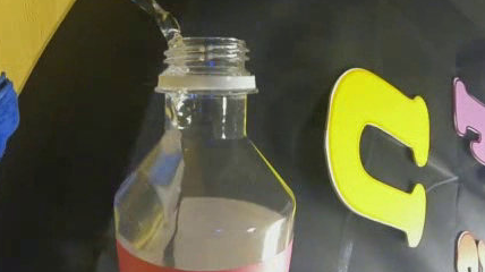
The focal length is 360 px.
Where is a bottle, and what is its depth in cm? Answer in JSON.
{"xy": [204, 200], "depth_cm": 9.9}
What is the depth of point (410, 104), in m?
0.70
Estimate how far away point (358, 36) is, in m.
0.66
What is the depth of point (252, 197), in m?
0.10
